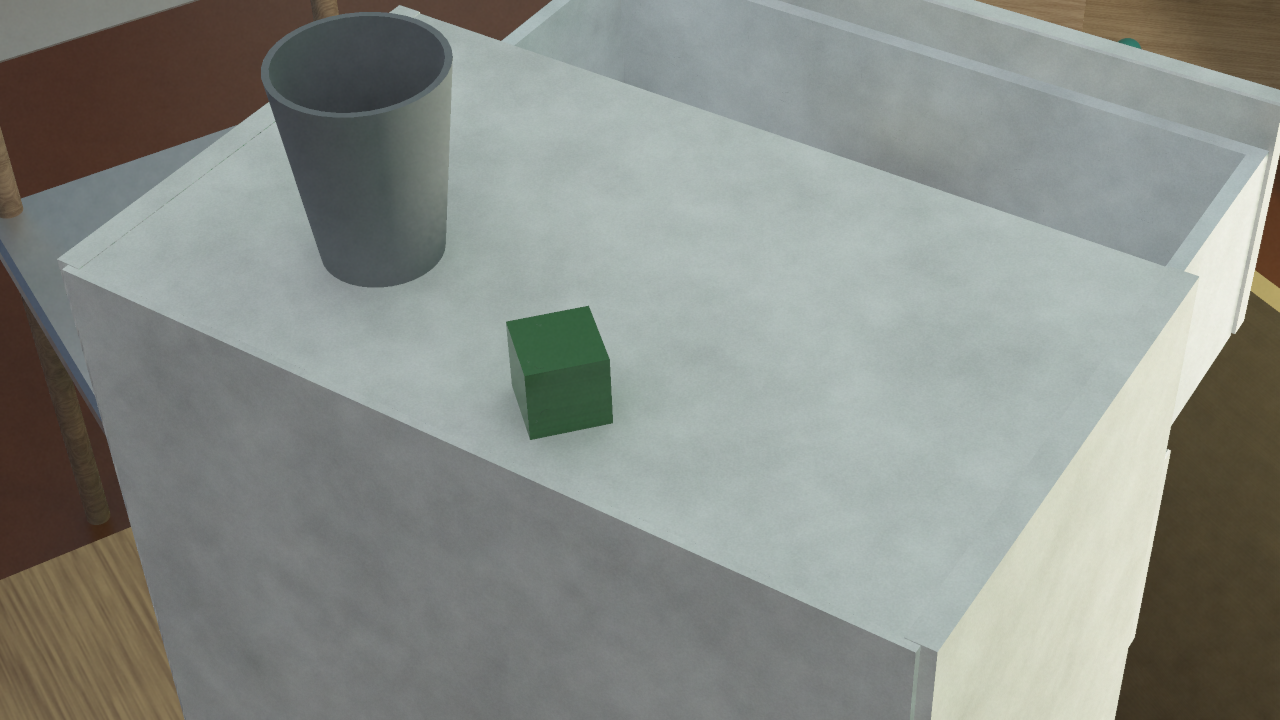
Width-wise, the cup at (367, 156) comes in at 2.4 inches.
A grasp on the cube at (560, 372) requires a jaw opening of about 1.5 inches.
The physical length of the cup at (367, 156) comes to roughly 4.2 inches.
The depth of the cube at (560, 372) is 28.9 inches.
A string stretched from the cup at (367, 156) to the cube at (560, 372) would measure 4.5 inches.
